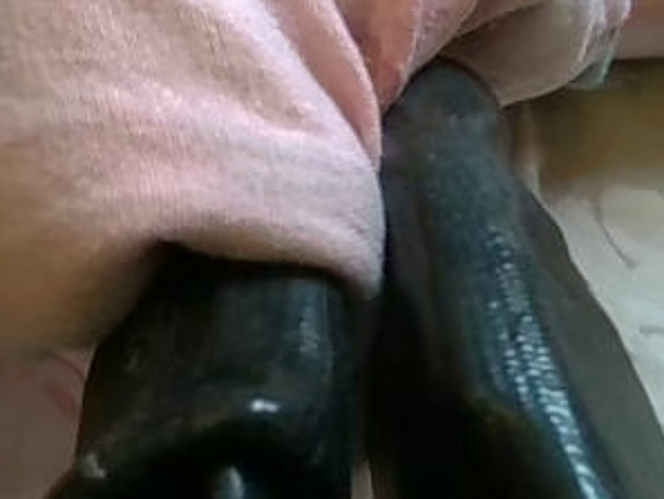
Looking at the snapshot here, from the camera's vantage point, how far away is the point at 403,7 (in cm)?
7.6

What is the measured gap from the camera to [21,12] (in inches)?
2.55

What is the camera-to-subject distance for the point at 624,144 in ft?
0.974

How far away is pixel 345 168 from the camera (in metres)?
0.060

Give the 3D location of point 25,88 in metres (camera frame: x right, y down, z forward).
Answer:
(-0.022, -0.011, 0.061)

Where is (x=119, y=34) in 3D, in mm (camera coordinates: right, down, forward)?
(-15, -15, 62)

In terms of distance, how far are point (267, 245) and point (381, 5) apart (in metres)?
0.031

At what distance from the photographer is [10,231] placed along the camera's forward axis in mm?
58

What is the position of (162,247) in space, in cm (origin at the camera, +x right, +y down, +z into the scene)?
(-1.1, 0.0, 5.7)

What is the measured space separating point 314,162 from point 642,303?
23.6 centimetres

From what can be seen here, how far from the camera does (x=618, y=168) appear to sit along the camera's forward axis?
293 mm

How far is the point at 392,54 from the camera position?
7.6 cm

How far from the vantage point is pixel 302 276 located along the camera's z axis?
56 millimetres

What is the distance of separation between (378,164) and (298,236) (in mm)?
14

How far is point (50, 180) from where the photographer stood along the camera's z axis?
58 millimetres
